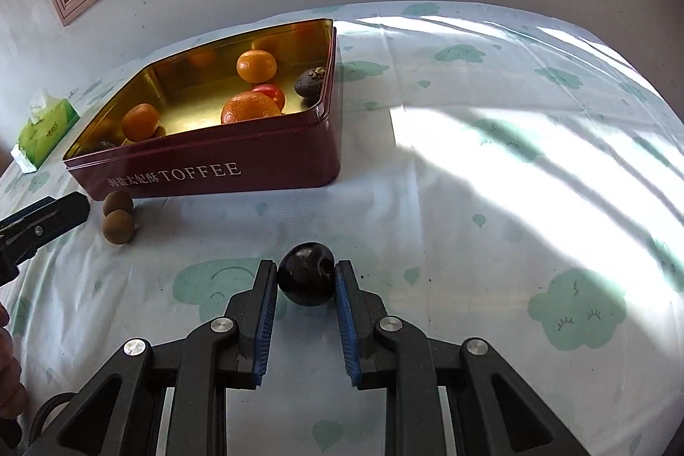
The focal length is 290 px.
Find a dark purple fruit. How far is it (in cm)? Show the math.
Pixel: (307, 267)
Endpoints: (306, 243), (306, 305)
Apparent span = 305 − 243 = 62 px
Real span ≈ 2.6 cm
Depth = focal length × real span ÷ apparent span = 290 × 2.6 ÷ 62 = 12.2 cm
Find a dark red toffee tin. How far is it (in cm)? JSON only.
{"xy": [194, 154], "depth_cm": 16.1}
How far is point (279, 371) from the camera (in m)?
0.107
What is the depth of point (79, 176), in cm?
19.5
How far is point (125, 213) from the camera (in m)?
0.174
